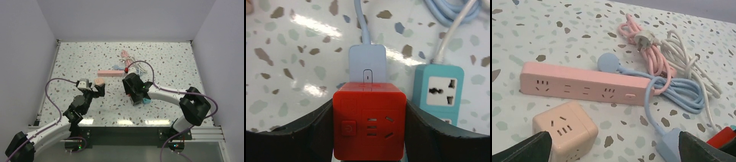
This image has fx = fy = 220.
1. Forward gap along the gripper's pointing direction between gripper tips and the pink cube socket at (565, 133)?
0.054 m
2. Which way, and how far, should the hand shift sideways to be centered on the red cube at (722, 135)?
0.127 m right
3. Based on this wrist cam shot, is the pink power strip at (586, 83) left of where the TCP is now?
yes
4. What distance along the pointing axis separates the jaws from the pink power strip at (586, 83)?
0.150 m
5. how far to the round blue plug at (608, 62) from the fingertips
0.246 m
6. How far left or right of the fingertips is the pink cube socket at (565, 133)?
0.059 m left
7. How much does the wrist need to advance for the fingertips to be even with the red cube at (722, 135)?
0.067 m
